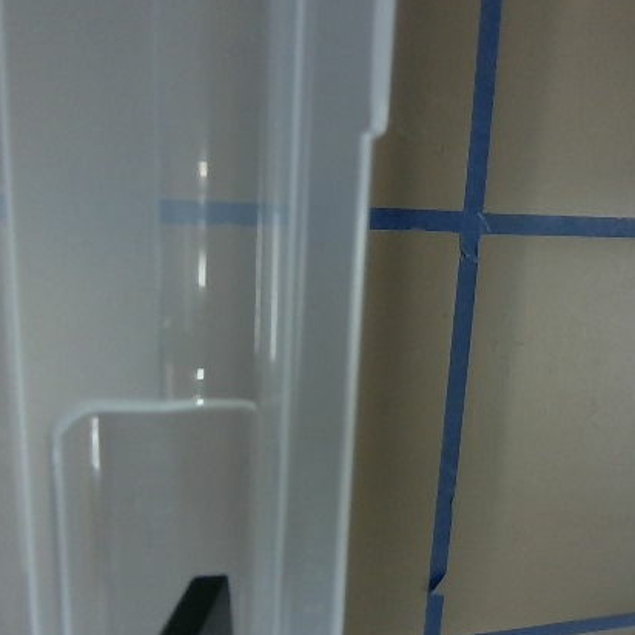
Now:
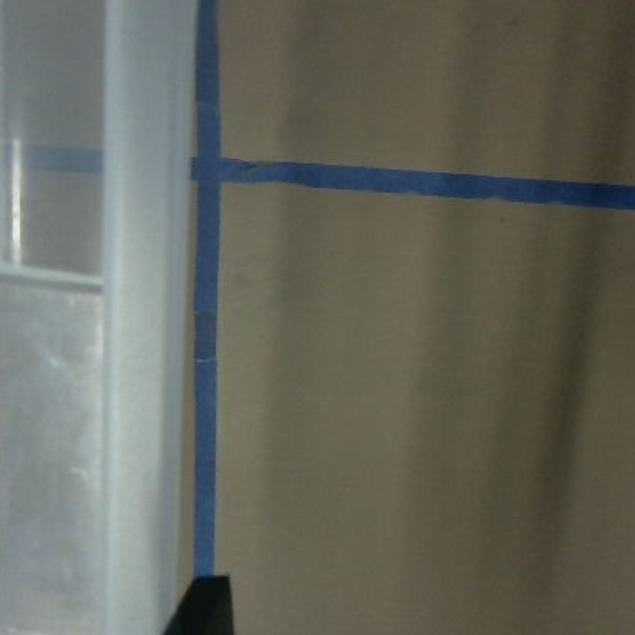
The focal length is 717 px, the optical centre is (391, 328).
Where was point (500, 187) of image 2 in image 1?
[227, 211]
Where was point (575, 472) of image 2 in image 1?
[323, 469]
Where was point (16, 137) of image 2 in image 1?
out of view
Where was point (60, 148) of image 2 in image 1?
out of view
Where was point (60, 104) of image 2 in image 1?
out of view
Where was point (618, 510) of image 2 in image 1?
[364, 498]
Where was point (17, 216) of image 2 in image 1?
out of view
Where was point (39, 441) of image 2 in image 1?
out of view
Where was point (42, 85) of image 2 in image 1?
out of view
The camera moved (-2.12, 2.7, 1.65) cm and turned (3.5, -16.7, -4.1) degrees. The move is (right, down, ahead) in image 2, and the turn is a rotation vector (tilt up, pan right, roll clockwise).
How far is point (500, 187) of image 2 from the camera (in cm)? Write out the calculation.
In image 1: (227, 211)
Lens distortion: small
With the camera's turn undone = (227, 211) rotated by (-3.5, 16.7, 4.1) degrees = (446, 254)
Disparity in y = 254 - 187 = 67 px
Pixels from centre = 254 - 328 = -74 px
Depth = (focal length * move down - pixels from centre * move ahead) / disparity = (717 * 2.7 - (-74) * 1.65) / 67 = (1935.9 - (-122.1)) / 67 = 2058 / 67 = 30.7 cm
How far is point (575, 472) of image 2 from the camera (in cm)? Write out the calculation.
In image 1: (323, 469)
Lens distortion: small
With the camera's turn undone = (323, 469) rotated by (-3.5, 16.7, 4.1) degrees = (523, 520)
Disparity in x = 523 - 575 = -52 px
Pixels from centre = 523 - 391 = 132 px
Depth = (focal length * move right - pixels from centre * move ahead) / disparity = (717 * (-2.12) - 132 * 1.65) / (-52) = (-1520.04 - 217.8) / (-52) = -1737.84 / (-52) = 33.4 cm
